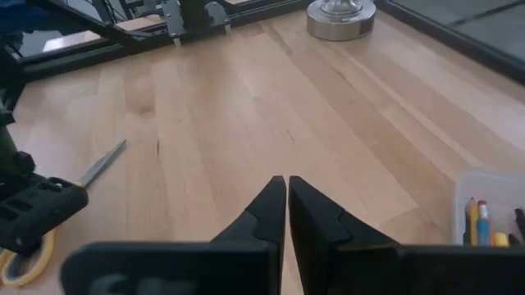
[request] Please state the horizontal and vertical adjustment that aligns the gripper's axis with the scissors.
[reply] Go 24.2 centimetres to the left and 14.8 centimetres down.
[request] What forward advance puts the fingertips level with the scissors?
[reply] That'd be 9.2 centimetres.
